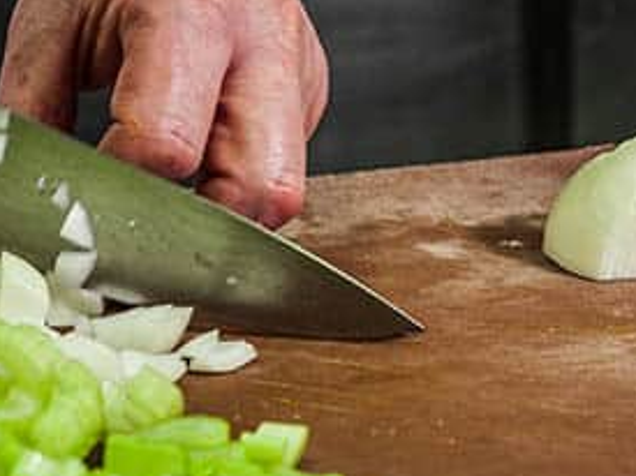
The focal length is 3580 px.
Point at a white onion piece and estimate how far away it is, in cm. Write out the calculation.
Location: (144, 329)
Edges: (95, 333), (188, 324)
Apparent span = sqrt((188 - 95)^2 + (333 - 324)^2) = 93 px
Real span ≈ 2.2 cm
Depth = focal length * real span / apparent span = 3580 * 2.2 / 93 = 84.7 cm
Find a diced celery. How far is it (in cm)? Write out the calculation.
Location: (190, 433)
Edges: (137, 433), (230, 433)
Apparent span = 230 - 137 = 93 px
Real span ≈ 2.0 cm
Depth = focal length * real span / apparent span = 3580 * 2.0 / 93 = 77.0 cm
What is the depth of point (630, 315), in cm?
87.9
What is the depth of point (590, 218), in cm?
90.7
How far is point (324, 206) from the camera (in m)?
0.96
